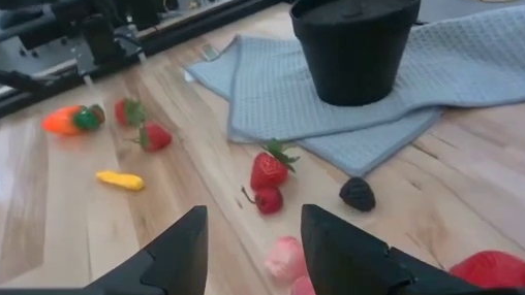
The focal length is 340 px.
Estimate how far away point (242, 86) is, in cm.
44.8
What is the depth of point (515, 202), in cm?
23.3
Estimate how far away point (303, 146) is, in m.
0.33
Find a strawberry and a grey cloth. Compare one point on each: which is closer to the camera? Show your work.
Strawberry: at (271, 167), depth ≈ 28.7 cm
Grey cloth: at (477, 56), depth ≈ 35.5 cm
Depths: 28.7 < 35.5
Closer to the camera: strawberry
